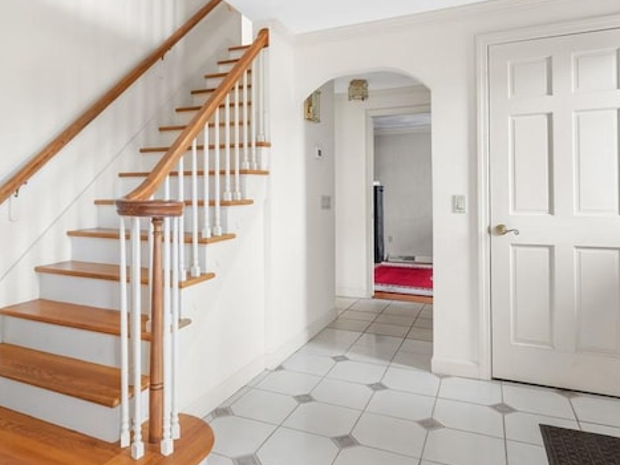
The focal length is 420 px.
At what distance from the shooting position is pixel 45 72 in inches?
104

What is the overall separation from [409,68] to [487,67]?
0.52m

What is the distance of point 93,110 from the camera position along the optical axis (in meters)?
2.83

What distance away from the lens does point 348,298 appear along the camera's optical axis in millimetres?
5140

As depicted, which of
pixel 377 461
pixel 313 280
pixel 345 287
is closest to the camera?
pixel 377 461

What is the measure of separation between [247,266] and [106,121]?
1492mm

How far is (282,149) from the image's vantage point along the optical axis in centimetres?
316

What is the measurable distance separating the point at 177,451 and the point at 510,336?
82.2 inches

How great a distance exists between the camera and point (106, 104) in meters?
2.92

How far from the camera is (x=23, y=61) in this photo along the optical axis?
2513 mm

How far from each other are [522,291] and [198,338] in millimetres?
2018

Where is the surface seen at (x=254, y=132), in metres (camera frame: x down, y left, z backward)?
(-0.72, 0.39, -2.98)

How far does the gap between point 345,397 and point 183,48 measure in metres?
3.27

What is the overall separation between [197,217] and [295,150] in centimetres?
117

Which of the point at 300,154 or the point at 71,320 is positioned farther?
the point at 300,154

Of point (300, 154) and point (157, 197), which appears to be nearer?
point (157, 197)

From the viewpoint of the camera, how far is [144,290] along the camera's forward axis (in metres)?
2.30

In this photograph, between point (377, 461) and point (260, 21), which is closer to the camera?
point (377, 461)

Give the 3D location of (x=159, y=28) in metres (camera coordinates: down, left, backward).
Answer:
(-1.74, 1.27, -3.54)

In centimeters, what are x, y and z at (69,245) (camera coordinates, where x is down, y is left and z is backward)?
(8, 160, -287)

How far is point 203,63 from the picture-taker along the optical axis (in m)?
4.10

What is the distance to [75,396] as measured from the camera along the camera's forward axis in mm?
1853

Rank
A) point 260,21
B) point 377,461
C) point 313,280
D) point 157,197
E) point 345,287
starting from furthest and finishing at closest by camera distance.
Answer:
point 345,287, point 313,280, point 260,21, point 157,197, point 377,461
